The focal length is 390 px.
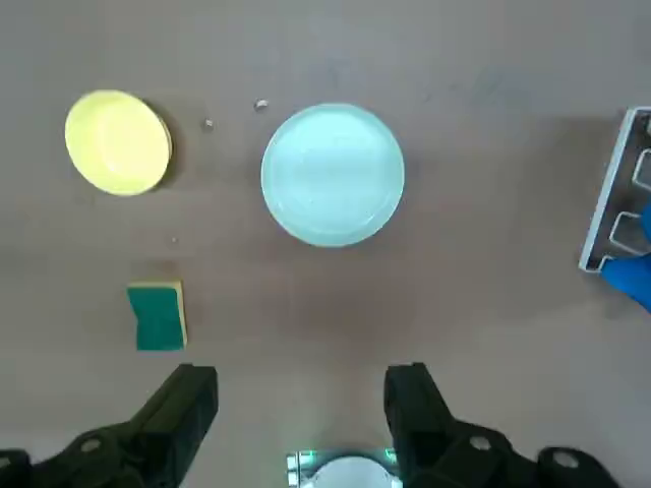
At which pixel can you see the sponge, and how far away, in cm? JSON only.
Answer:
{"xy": [157, 315], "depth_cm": 56.1}

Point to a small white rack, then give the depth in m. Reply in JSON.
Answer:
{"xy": [610, 203], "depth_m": 0.536}

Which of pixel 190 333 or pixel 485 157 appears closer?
pixel 485 157

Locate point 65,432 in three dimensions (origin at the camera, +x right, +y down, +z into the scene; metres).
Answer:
(-0.451, 0.316, 0.668)

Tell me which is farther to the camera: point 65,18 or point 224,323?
point 224,323

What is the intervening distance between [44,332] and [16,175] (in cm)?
24.3

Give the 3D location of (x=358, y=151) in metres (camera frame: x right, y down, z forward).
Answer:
(0.039, -0.125, 0.509)

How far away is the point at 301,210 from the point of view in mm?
534

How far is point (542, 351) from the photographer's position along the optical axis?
0.628 m

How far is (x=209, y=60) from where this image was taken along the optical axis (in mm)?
471

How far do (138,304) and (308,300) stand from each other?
0.241 meters

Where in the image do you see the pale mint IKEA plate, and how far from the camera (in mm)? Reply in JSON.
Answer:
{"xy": [333, 174], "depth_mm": 518}

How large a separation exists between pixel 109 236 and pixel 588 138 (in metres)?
0.661

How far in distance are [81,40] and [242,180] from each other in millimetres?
244

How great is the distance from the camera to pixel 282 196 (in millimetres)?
523

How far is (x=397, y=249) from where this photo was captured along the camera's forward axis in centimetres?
56.2

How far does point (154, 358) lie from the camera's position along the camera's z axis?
618 mm

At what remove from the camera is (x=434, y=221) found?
0.548 m

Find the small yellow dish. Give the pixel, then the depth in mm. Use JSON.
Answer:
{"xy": [117, 142], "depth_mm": 494}

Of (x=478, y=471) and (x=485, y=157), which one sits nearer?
(x=478, y=471)

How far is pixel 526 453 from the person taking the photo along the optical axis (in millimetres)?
707
